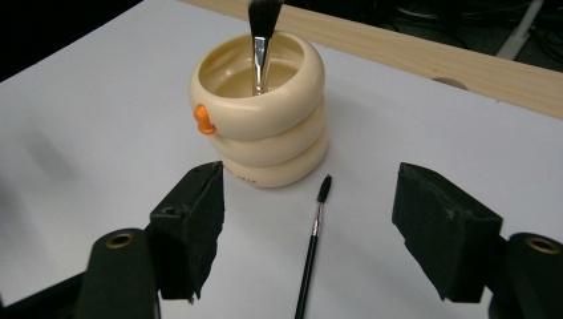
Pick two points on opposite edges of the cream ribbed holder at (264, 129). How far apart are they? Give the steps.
Real span ~ 9.5 cm
Edge pixels: (195, 113), (325, 107)
Apparent span = sqrt((325 - 195)**2 + (113 - 107)**2) = 130 px
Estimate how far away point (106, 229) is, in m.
0.262
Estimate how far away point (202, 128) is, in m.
0.200
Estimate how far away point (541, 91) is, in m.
0.299
